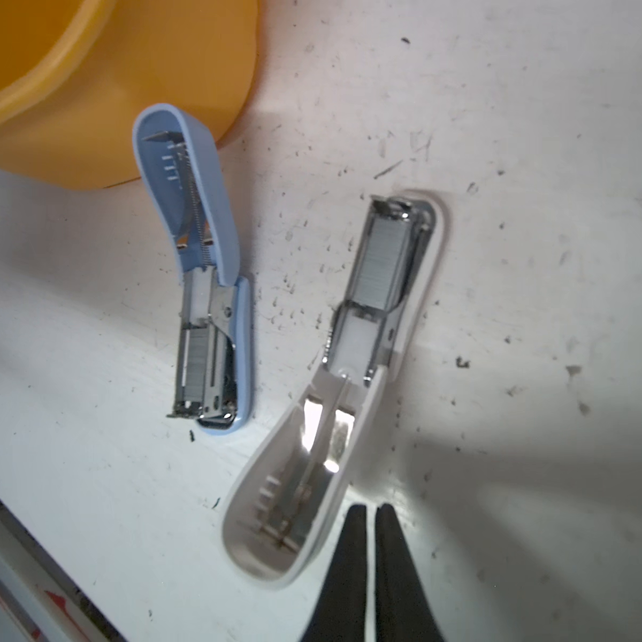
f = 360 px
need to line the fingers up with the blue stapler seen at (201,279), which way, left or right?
left
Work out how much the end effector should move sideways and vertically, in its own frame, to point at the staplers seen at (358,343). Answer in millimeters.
left 2 millimeters, up 28 millimeters
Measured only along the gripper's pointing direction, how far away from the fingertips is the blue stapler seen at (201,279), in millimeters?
approx. 68 millimeters
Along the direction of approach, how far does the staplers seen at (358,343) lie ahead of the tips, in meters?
approx. 0.04 meters
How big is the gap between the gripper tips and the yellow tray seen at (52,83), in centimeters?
approx. 15 centimeters
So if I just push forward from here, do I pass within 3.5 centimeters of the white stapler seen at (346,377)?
yes
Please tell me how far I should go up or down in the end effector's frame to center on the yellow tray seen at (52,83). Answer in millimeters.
up 97 millimeters
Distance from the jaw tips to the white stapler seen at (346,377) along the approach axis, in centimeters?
approx. 3 centimeters
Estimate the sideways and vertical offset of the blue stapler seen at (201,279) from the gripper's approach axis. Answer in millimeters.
left 62 millimeters, up 37 millimeters
